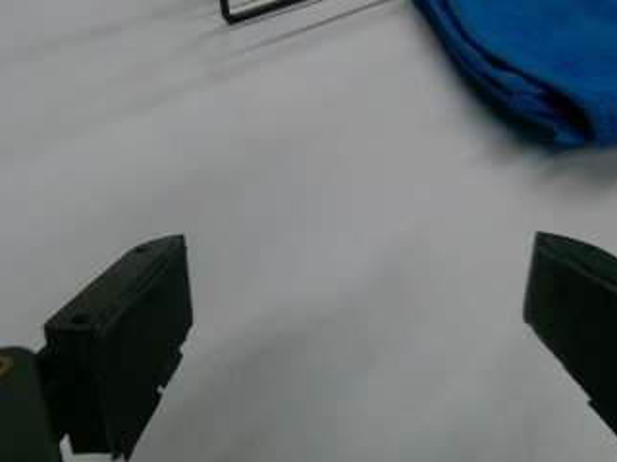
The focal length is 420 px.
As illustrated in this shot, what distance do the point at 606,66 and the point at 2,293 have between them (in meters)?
0.275

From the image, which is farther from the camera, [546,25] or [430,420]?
[546,25]

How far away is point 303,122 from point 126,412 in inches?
5.61

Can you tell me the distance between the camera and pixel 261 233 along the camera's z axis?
0.150 meters

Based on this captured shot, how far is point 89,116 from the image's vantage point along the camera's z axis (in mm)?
177

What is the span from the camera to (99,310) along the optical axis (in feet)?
0.213

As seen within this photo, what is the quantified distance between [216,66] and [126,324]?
0.165 meters

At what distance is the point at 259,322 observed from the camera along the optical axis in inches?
5.17

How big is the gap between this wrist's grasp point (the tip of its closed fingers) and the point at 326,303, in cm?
3.0

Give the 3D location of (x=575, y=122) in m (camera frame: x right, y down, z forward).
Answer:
(0.116, -0.047, 0.179)

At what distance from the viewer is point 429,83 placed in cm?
20.6

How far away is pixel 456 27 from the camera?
0.215m

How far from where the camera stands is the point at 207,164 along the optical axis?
16.7 cm

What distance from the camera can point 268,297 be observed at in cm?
13.6

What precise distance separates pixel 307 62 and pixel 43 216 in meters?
0.137

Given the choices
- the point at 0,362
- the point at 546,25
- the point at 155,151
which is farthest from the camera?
the point at 546,25

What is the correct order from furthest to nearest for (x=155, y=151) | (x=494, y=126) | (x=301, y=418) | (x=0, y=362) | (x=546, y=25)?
(x=546, y=25)
(x=494, y=126)
(x=155, y=151)
(x=301, y=418)
(x=0, y=362)

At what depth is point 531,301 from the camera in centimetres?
9.1

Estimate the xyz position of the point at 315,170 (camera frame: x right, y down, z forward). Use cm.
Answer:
(0.3, -2.5, 16.9)

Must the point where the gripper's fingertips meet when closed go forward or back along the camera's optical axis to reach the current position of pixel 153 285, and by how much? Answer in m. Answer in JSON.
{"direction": "back", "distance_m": 0.036}

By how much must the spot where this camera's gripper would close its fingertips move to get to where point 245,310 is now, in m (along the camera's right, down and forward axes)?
(-0.032, 0.019, 0.021)

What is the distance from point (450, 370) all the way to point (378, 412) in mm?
26

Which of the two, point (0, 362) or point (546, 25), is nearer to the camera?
point (0, 362)

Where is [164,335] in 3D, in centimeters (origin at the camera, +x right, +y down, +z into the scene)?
(-2.8, 2.0, 8.0)

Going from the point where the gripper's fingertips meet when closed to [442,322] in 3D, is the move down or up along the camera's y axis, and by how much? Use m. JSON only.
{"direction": "down", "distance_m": 0.023}

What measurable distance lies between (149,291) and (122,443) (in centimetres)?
2.5

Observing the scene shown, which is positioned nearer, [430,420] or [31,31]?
[430,420]
